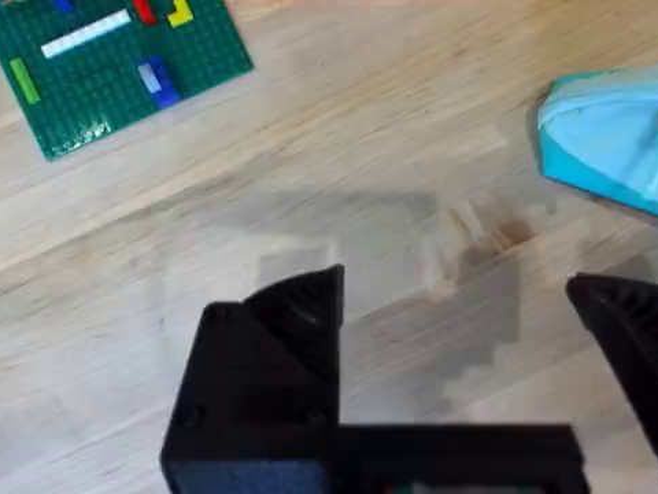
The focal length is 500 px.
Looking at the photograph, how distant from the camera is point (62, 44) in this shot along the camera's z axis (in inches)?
14.13

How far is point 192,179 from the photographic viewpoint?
0.362 m

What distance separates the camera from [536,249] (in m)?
0.363

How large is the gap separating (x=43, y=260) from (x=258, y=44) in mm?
217

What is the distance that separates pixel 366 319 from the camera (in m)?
0.359

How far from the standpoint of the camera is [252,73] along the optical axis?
0.365 metres

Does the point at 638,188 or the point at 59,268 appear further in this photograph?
the point at 59,268

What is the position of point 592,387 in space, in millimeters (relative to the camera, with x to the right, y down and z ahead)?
(194, 103, 360)

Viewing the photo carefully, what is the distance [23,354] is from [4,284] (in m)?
0.051

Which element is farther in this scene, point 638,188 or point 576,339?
point 576,339

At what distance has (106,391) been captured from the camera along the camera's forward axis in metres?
0.356

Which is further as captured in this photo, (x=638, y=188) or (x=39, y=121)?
(x=39, y=121)

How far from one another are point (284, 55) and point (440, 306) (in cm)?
21.5

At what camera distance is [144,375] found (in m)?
0.356

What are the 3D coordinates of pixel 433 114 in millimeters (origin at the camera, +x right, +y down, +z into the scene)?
(77, -97, 365)

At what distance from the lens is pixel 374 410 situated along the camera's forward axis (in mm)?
357

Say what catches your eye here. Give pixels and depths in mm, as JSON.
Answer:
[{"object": "baseplate", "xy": [103, 62], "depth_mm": 360}]

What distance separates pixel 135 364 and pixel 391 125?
25.1 centimetres
